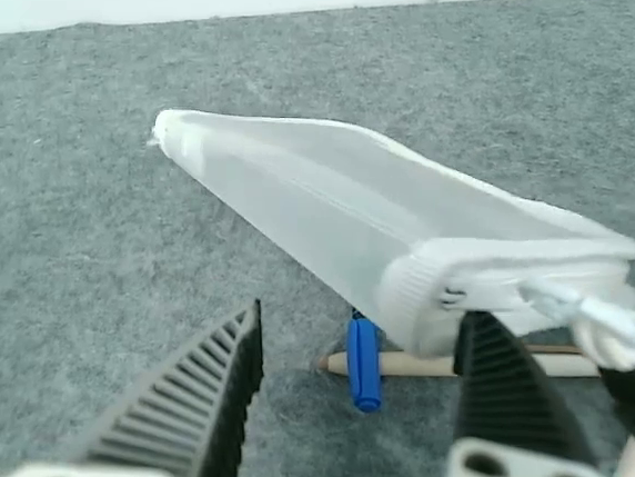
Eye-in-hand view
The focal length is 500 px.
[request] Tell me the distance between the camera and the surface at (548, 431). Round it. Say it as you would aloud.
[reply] three inches
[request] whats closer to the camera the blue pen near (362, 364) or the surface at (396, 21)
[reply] the blue pen near (362, 364)
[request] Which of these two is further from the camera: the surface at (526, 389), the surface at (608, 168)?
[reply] the surface at (608, 168)
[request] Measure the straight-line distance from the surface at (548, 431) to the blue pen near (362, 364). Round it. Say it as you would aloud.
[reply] five inches
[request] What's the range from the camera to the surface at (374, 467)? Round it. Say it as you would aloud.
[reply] eight inches
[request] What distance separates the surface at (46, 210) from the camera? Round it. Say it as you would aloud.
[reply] twelve inches
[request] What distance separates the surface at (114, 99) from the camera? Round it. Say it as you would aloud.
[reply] fourteen inches
